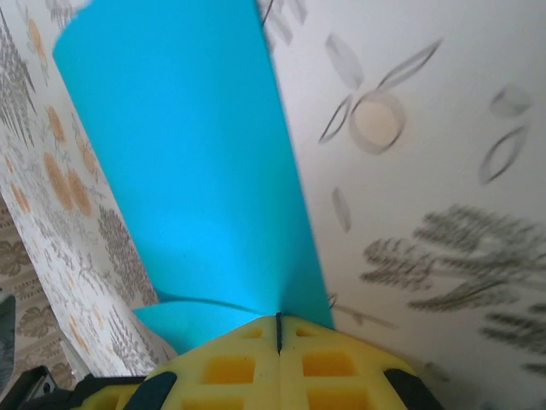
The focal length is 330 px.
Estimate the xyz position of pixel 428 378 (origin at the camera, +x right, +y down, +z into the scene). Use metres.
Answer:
(0.031, 0.035, 0.066)

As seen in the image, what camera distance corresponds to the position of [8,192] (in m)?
0.426

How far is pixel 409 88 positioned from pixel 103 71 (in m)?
0.108

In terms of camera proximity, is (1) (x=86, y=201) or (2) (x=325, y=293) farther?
(1) (x=86, y=201)

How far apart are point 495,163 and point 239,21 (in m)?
0.053

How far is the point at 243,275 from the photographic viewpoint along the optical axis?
0.324ft

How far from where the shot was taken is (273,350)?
7.0 centimetres

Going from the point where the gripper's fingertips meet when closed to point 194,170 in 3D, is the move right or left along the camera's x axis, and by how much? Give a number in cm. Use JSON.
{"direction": "left", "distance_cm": 2.5}

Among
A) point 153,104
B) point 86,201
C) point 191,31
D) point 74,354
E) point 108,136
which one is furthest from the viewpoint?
point 74,354

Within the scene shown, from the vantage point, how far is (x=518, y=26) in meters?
0.039

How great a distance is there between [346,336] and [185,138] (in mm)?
67

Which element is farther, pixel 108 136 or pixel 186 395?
pixel 108 136

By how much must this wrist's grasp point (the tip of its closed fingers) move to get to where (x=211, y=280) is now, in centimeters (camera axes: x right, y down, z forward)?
(-2.3, -0.9, 2.2)

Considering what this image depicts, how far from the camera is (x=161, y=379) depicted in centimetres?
6.0

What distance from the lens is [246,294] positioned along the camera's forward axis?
10.1 centimetres

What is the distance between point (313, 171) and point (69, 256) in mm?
291

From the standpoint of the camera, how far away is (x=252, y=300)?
0.329 ft

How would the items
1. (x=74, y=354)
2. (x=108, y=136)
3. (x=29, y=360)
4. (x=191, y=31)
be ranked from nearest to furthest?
(x=191, y=31) → (x=108, y=136) → (x=74, y=354) → (x=29, y=360)

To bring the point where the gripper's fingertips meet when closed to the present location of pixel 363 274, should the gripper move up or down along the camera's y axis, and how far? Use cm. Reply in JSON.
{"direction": "up", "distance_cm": 2.1}

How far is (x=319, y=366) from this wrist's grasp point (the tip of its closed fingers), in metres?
0.024

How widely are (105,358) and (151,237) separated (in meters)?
0.280

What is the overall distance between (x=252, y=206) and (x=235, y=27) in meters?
0.040

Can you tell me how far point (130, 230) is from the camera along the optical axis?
152 millimetres

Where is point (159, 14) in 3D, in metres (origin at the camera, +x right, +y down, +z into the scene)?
(-0.029, -0.048, 0.082)

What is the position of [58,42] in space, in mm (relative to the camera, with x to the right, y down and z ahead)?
(-88, -66, 134)

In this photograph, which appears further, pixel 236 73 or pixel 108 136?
pixel 108 136

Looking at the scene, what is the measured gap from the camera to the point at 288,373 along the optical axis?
0.062m
